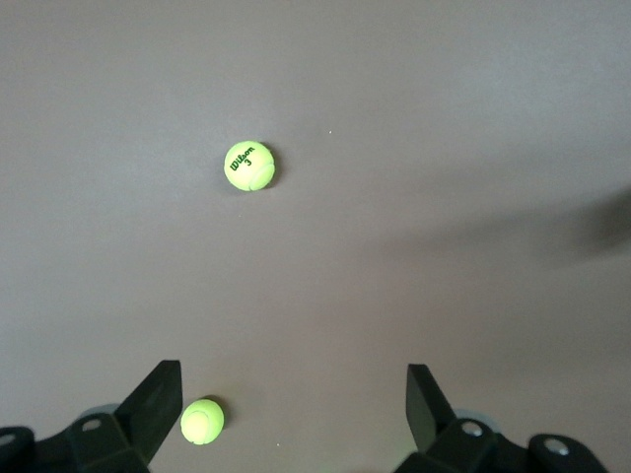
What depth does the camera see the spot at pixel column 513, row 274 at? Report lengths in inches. 23.0
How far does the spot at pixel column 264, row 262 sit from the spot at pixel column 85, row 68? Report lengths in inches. 15.1
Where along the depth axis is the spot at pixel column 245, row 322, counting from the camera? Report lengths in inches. 24.3
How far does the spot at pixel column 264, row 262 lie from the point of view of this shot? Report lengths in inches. 23.5
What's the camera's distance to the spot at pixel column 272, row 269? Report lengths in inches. 23.5
